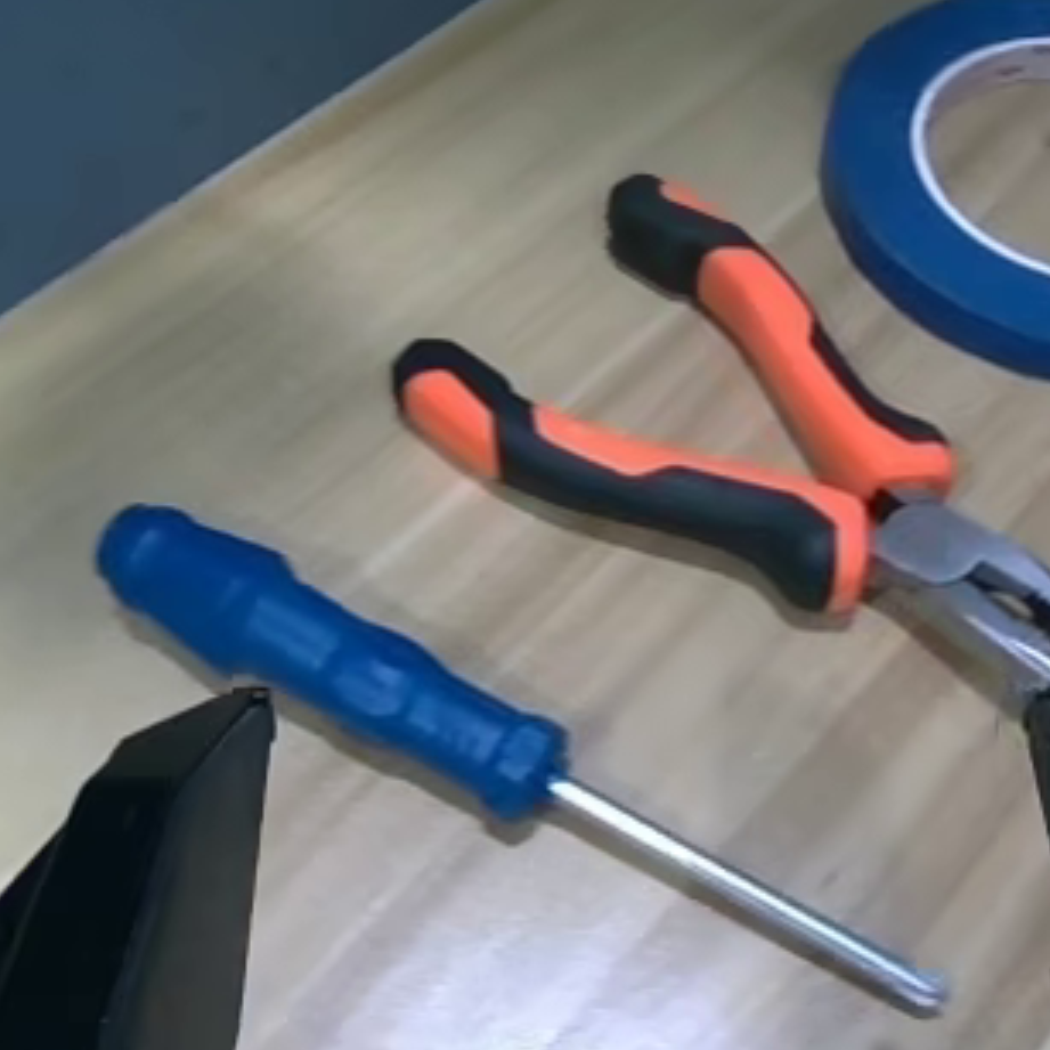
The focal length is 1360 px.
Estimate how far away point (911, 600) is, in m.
0.241
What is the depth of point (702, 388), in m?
0.271
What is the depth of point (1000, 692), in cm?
23.8
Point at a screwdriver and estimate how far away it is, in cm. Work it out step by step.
Location: (224, 593)
Edge pixels: (494, 816), (551, 723)
Apparent size = √((551 - 494)² + (816 - 723)²) = 109 px
True size ≈ 1.8 cm
Depth = focal length × true size / apparent size = 1360 × 1.8 / 109 = 22.5 cm
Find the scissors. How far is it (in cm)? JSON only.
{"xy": [870, 525], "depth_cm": 24.2}
